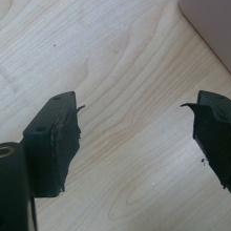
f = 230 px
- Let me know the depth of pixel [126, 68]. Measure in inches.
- 8.7 in.
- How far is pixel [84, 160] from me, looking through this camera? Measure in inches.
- 8.4 in.
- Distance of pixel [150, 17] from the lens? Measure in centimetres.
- 22.3 cm.
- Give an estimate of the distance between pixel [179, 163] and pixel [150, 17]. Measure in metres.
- 0.145 m.
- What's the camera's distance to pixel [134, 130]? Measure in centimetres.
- 21.7 cm.
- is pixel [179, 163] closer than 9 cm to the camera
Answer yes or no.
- No.
